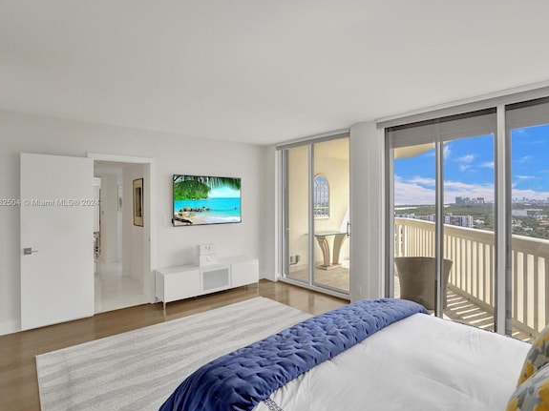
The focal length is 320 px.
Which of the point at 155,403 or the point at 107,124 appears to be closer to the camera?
the point at 155,403

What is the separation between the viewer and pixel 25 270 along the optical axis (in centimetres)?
373

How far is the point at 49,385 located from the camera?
8.54ft

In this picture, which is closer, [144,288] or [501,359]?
[501,359]

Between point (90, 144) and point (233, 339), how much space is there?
3052mm

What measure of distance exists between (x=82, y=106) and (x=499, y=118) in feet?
14.1

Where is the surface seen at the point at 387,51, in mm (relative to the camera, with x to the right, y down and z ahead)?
(778, -1067, 2183)

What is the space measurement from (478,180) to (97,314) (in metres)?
4.83

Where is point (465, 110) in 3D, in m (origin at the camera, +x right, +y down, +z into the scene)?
(1.97, -0.99, 3.25)

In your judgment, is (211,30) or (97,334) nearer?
(211,30)

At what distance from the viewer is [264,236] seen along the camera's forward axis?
19.8 feet

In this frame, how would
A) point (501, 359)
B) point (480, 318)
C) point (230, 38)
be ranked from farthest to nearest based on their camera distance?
point (480, 318), point (230, 38), point (501, 359)

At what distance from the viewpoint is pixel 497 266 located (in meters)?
3.13

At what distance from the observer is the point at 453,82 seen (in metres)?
2.75

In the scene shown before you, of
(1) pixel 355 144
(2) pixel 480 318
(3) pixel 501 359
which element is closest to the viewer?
(3) pixel 501 359

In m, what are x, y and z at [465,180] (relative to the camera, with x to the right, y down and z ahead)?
(2.05, -0.27, 3.38)

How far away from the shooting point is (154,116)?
3.94 metres

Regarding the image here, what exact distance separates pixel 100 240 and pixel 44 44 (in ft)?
23.1

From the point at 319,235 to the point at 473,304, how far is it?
2423mm

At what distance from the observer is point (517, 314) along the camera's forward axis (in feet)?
10.1

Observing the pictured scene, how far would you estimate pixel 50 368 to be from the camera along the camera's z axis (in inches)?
113

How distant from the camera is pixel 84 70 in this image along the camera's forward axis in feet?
8.32

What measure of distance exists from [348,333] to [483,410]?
750mm
